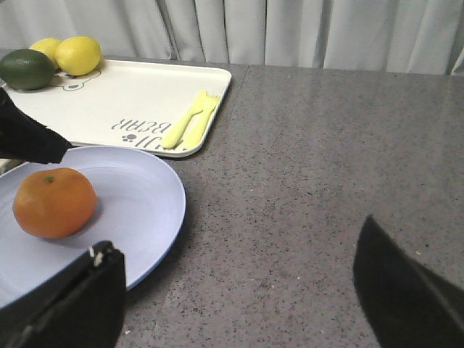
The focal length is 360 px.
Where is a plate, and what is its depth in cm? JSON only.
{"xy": [141, 206], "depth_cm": 39.7}
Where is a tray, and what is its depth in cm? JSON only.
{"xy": [126, 103], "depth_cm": 58.4}
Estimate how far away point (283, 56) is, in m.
0.692
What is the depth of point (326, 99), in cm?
59.2
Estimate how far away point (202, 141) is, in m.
0.476
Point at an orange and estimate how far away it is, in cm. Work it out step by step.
Position in the image: (55, 199)
Opposite edges: (49, 170), (60, 237)
Apparent span = √((60 − 49)² + (237 − 170)²) = 68 px
Physical span ≈ 6.7 cm
Depth = focal length × physical span ÷ apparent span = 360 × 6.7 ÷ 68 = 35.5 cm
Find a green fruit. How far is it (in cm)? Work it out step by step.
Position in the image: (26, 69)
Opposite edges: (27, 49), (27, 90)
Apparent span = 90 − 49 = 41 px
Physical span ≈ 6.6 cm
Depth = focal length × physical span ÷ apparent span = 360 × 6.6 ÷ 41 = 58.0 cm
